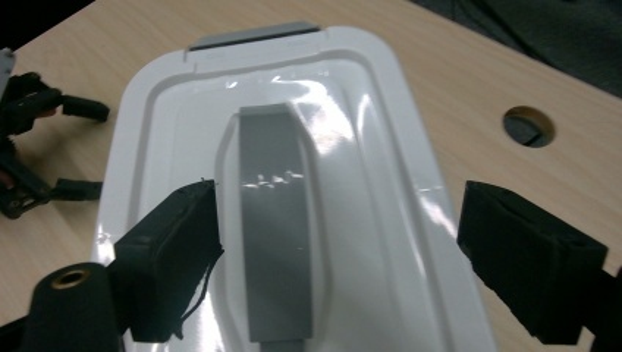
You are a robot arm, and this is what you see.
Input: is the camera less than 0.68 metres away from the surface at x=47, y=79
A. Yes B. No
Output: A
Input: In this picture, how far from the camera is the surface at x=495, y=65?
A. 0.747 metres B. 0.349 metres
Output: B
Input: Compare the depth of the surface at x=396, y=103 and the surface at x=94, y=181; which is closer to the camera?
A. the surface at x=94, y=181 B. the surface at x=396, y=103
Output: B
Input: Judging from the image, how far is the surface at x=47, y=79 from the surface at x=495, y=65?
A. 0.525 metres B. 0.904 metres
Output: A
Input: Camera-to-surface at x=411, y=128 range?
A. 0.175 metres B. 0.361 metres
Output: A
Input: In this image, which is closer: the surface at x=118, y=99 or the surface at x=44, y=228?
A. the surface at x=44, y=228 B. the surface at x=118, y=99
Output: A
Input: Can you measure the surface at x=396, y=103 to the surface at x=44, y=228?
A. 3.018 metres B. 1.455 metres C. 0.701 metres D. 0.338 metres
Output: D
Input: In three-dimensional space, how far apart are the surface at x=411, y=128 and the surface at x=118, y=99?
A. 0.341 metres B. 0.481 metres C. 0.171 metres D. 0.242 metres
Output: A
